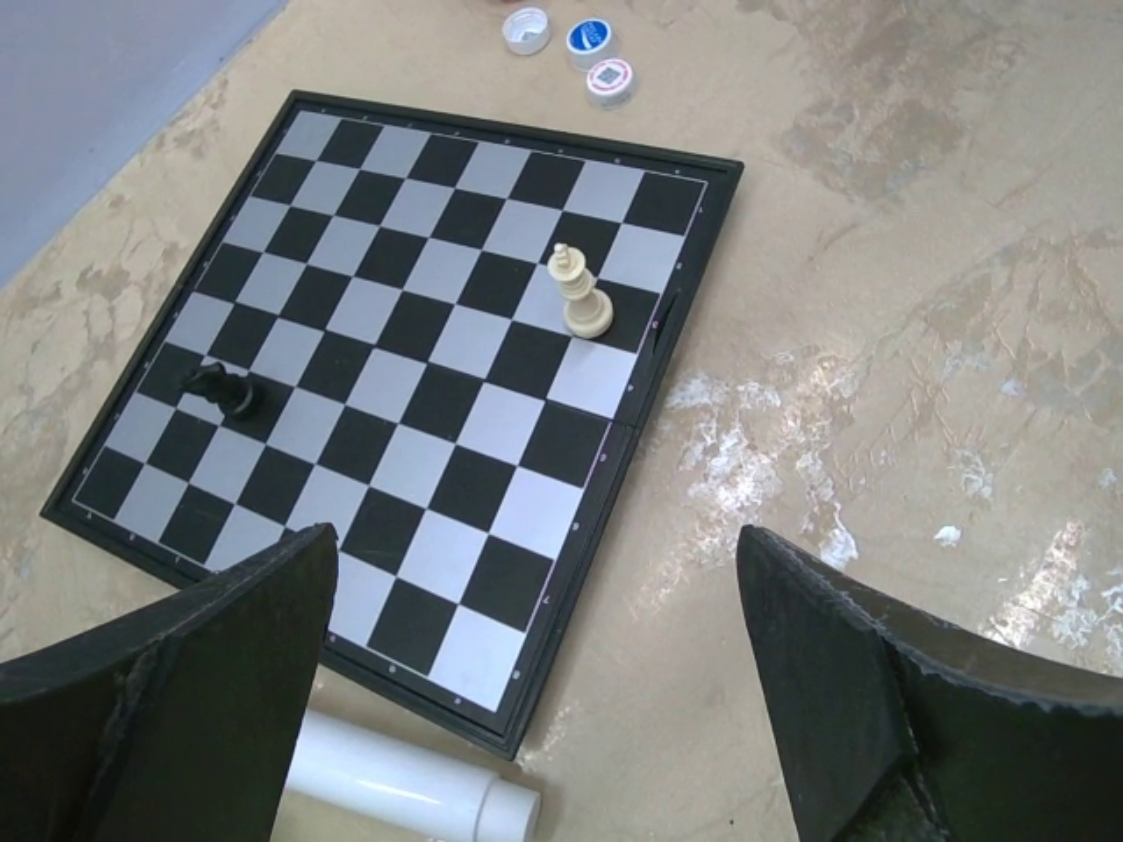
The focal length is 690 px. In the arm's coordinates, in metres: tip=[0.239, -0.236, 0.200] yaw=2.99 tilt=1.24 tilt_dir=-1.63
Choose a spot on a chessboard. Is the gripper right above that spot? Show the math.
Chessboard: at (434, 420)
Spot straight below the gripper: (654, 625)
Offset right in the picture ≈ -0.106 m
Offset up in the picture ≈ 0.102 m
Picture right, in the arm's axes = (cos(yaw), sin(yaw)) = (cos(2.99), sin(2.99)) = (-0.989, 0.151)
Picture up, in the arm's axes = (-sin(yaw), cos(yaw)) = (-0.151, -0.989)
Move = offset right · picture right + offset up · picture up = -0.106 · (-0.989, 0.151) + 0.102 · (-0.151, -0.989) = (0.089, -0.117) m
Goal = tip + move = (0.239, -0.236) + (0.089, -0.117) = (0.328, -0.353) m
Length of the move = √(0.089² + (-0.117)²) = 0.147 m
Lined up (within 0.02 m)? 0.147 ≥ 0.02, so no
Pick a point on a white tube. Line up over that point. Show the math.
White tube: at (360, 770)
Spot straight below the gripper: (654, 625)
Offset right in the picture ≈ -0.126 m
Offset up in the picture ≈ -0.061 m
Picture right, in the arm's axes = (cos(yaw), sin(yaw)) = (cos(2.99), sin(2.99)) = (-0.989, 0.151)
Picture up, in the arm's axes = (-sin(yaw), cos(yaw)) = (-0.151, -0.989)
Move = offset right · picture right + offset up · picture up = -0.126 · (-0.989, 0.151) + (-0.061) · (-0.151, -0.989) = (0.134, 0.041) m
Goal = tip + move = (0.239, -0.236) + (0.134, 0.041) = (0.373, -0.195) m
Length of the move = √(0.134² + 0.041²) = 0.140 m
Lined up before moving (within 0.02 m)? 0.140 ≥ 0.02, so no
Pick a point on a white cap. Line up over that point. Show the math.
White cap: at (609, 83)
Spot straight below the gripper: (654, 625)
Offset right in the picture ≈ -0.010 m
Offset up in the picture ≈ 0.317 m
Picture right, in the arm's axes = (cos(yaw), sin(yaw)) = (cos(2.99), sin(2.99)) = (-0.989, 0.151)
Picture up, in the arm's axes = (-sin(yaw), cos(yaw)) = (-0.151, -0.989)
Move = offset right · picture right + offset up · picture up = -0.010 · (-0.989, 0.151) + 0.317 · (-0.151, -0.989) = (-0.038, -0.315) m
Goal = tip + move = (0.239, -0.236) + (-0.038, -0.315) = (0.201, -0.551) m
Length of the move = √((-0.038)² + (-0.315)²) = 0.317 m
Lined up before moving (within 0.02 m)? 0.317 ≥ 0.02, so no
